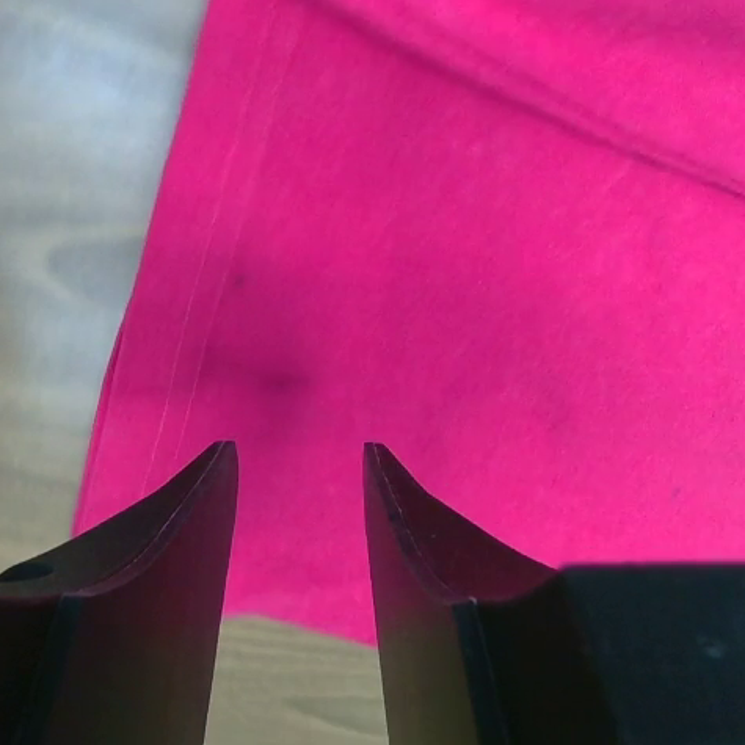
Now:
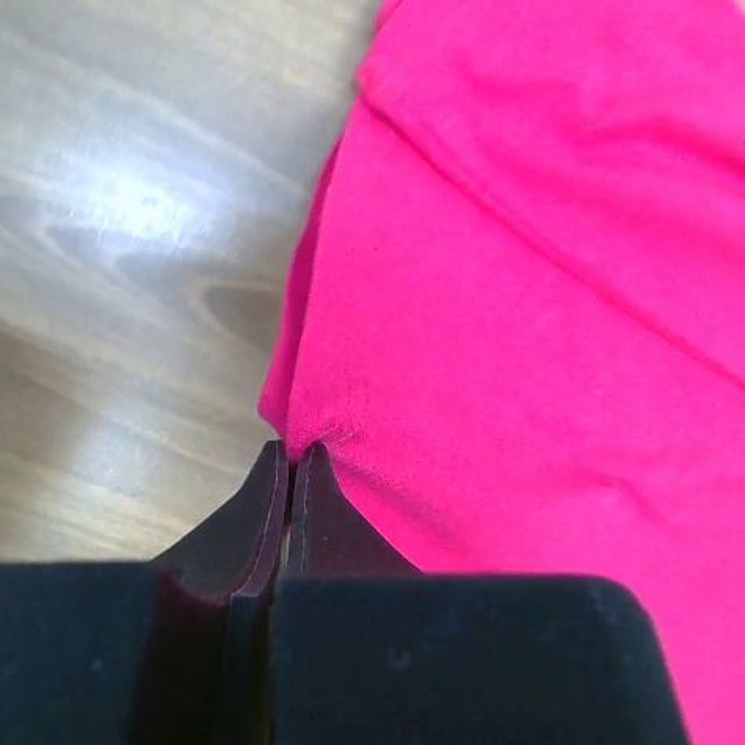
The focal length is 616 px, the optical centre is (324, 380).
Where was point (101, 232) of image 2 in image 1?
out of view
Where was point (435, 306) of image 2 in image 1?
[410, 208]
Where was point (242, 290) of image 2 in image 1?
[100, 243]
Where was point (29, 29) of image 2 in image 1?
out of view
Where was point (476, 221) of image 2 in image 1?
[459, 46]
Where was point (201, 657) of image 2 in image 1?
on the gripper
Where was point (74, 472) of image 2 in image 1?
out of view
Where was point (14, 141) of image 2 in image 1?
out of view
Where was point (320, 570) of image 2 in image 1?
on the gripper
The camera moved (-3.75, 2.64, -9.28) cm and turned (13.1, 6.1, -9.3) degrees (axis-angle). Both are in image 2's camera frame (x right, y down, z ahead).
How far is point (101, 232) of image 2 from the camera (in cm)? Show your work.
In image 1: out of view, so can't triangulate
Estimated depth ≈ 23.6 cm
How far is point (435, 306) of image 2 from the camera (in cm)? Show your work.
In image 1: (410, 208)
Lens distortion: small
With the camera's turn undone = (410, 208) rotated by (-13.1, -6.1, 9.3) degrees = (356, 364)
Shift in x = 356 − 435 = -79 px
Pixels from centre = 356 − 324 = 32 px
Depth = (focal length × move right − pixels from centre × move ahead) ÷ shift = (616 × (-3.75) − 32 × (-9.28)) ÷ (-79) = (-2310 − (-296.96)) ÷ (-79) = -2013.04 ÷ (-79) = 25.5 cm
